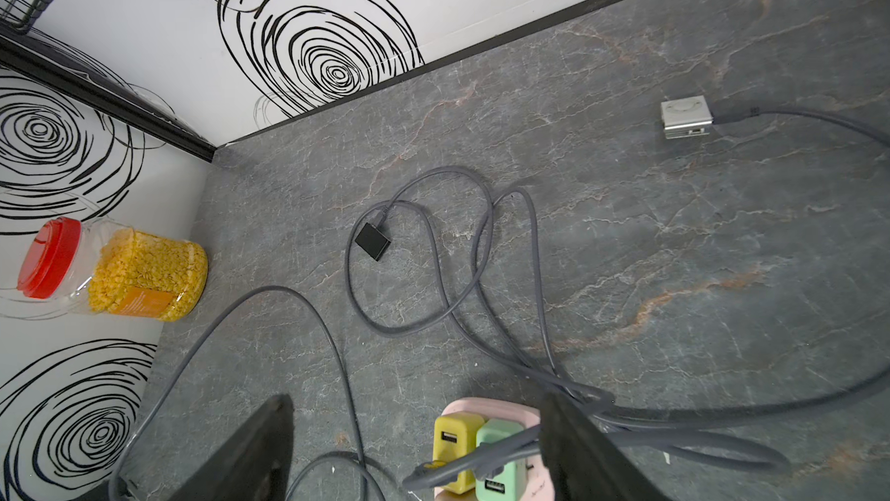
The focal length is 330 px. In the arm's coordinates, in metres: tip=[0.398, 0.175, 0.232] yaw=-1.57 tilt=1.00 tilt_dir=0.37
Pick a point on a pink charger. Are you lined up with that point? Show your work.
Pink charger: at (500, 407)
Going straight down, the gripper lands at: (552, 396)
Offset right in the image: about -0.036 m
Offset up in the image: about -0.007 m
Image right, in the arm's axes = (cos(yaw), sin(yaw)) = (cos(-1.57), sin(-1.57)) = (0.001, -1.000)
Image up, in the arm's axes = (-sin(yaw), cos(yaw)) = (1.000, 0.001)
Move = offset right * image right + offset up * image up = -0.036 * (0.001, -1.000) + (-0.007) * (1.000, 0.001) = (-0.007, 0.036) m
Target = tip + move = (0.398, 0.175) + (-0.007, 0.036) = (0.391, 0.211) m
Distance to move = sqrt((-0.007)^2 + 0.036^2) = 0.037 m
Lined up (within 0.02 m)? 0.037 >= 0.02, so no
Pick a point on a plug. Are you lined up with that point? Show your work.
Plug: at (500, 489)
Going straight down, the gripper lands at: (552, 396)
Offset right in the image: about -0.027 m
Offset up in the image: about -0.048 m
Image right, in the arm's axes = (cos(yaw), sin(yaw)) = (cos(-1.57), sin(-1.57)) = (0.001, -1.000)
Image up, in the arm's axes = (-sin(yaw), cos(yaw)) = (1.000, 0.001)
Move = offset right * image right + offset up * image up = -0.027 * (0.001, -1.000) + (-0.048) * (1.000, 0.001) = (-0.048, 0.027) m
Target = tip + move = (0.398, 0.175) + (-0.048, 0.027) = (0.350, 0.202) m
Distance to move = sqrt((-0.048)^2 + 0.027^2) = 0.055 m
Lined up (within 0.02 m)? 0.055 >= 0.02, so no
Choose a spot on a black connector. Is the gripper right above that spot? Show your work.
Black connector: at (372, 240)
Going straight down, the gripper lands at: (552, 396)
Offset right in the image: about -0.180 m
Offset up in the image: about 0.156 m
Image right, in the arm's axes = (cos(yaw), sin(yaw)) = (cos(-1.57), sin(-1.57)) = (0.001, -1.000)
Image up, in the arm's axes = (-sin(yaw), cos(yaw)) = (1.000, 0.001)
Move = offset right * image right + offset up * image up = -0.180 * (0.001, -1.000) + 0.156 * (1.000, 0.001) = (0.156, 0.180) m
Target = tip + move = (0.398, 0.175) + (0.156, 0.180) = (0.554, 0.355) m
Distance to move = sqrt(0.156^2 + 0.180^2) = 0.238 m
Lined up (within 0.02 m)? 0.238 >= 0.02, so no
